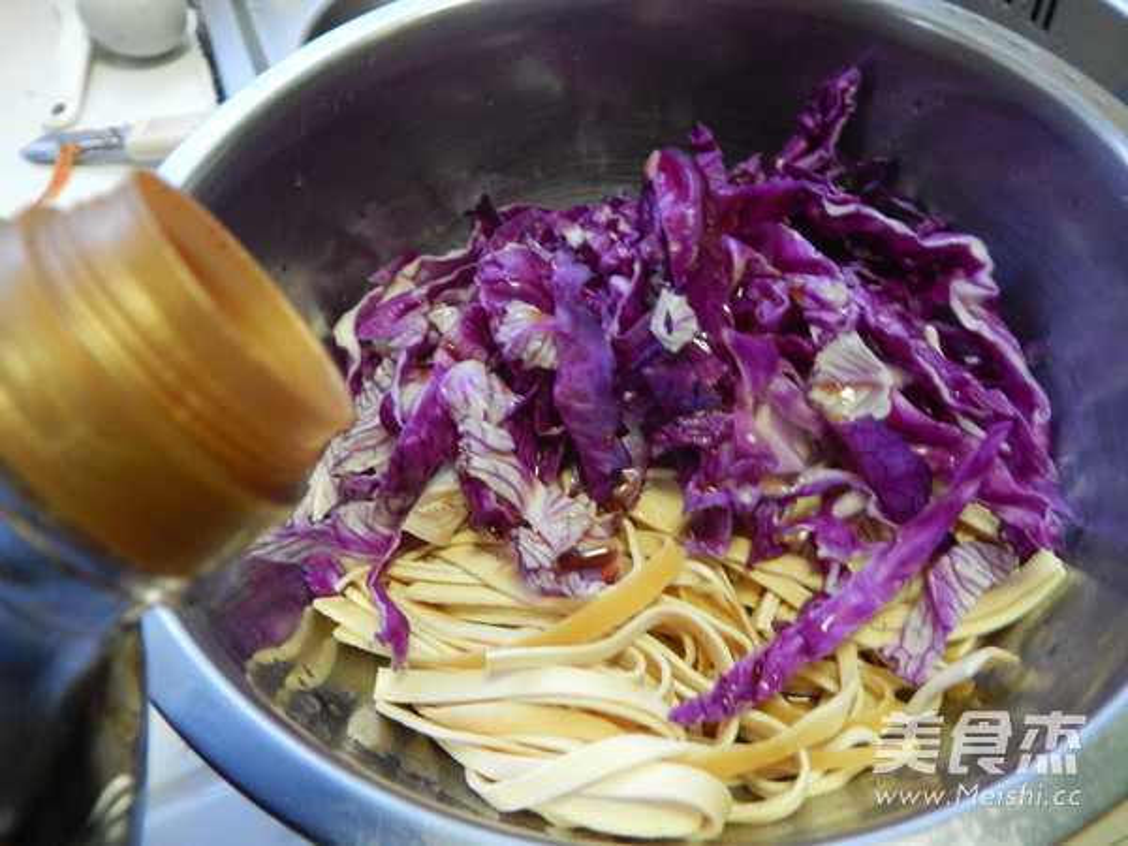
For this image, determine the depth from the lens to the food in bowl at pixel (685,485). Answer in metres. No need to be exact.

0.36 metres

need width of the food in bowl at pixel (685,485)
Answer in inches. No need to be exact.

6 inches

